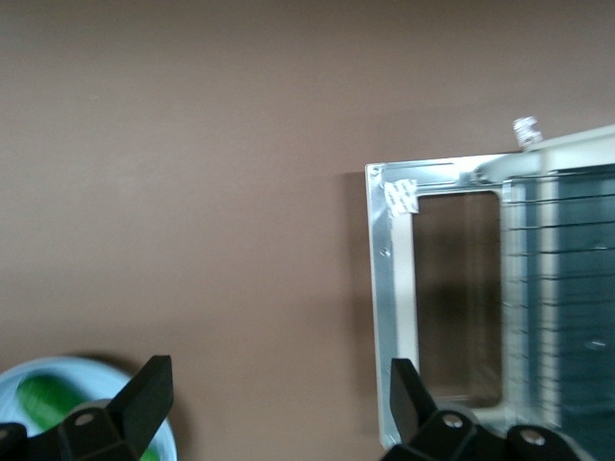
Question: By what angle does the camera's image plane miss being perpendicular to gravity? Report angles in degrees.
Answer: 6

